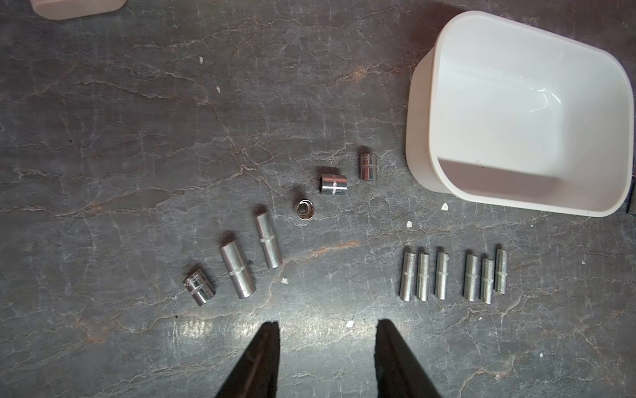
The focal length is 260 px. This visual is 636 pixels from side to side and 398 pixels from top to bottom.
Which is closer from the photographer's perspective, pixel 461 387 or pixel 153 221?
pixel 153 221

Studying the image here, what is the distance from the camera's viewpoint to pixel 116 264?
0.764ft

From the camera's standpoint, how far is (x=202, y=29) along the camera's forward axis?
0.24 meters

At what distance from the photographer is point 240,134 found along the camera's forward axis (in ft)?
0.83

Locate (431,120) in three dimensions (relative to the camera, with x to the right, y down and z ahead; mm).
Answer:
(98, -64, 219)

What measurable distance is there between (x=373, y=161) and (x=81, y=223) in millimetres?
263

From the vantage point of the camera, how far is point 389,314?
11.17 inches

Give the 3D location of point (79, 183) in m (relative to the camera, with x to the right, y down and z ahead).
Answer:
(-0.200, -0.013, 0.226)

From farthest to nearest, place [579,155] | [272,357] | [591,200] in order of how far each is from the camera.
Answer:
[579,155] > [591,200] > [272,357]

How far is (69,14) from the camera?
8.50 inches

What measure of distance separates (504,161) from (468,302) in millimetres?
162

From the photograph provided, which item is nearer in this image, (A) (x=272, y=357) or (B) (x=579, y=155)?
(A) (x=272, y=357)

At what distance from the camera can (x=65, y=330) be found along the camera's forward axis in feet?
0.74

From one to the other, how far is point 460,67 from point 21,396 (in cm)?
49.4

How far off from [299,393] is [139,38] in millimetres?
344

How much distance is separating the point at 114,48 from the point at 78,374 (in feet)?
0.85

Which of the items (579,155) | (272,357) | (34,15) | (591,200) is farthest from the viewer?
(579,155)

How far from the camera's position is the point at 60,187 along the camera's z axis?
224mm

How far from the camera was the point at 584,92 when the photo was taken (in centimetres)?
29.5

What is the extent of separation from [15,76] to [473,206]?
1.475 ft

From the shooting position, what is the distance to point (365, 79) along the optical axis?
10.86 inches

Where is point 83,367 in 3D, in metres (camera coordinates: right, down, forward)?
(-0.192, 0.129, 0.229)

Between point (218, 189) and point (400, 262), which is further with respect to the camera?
point (400, 262)
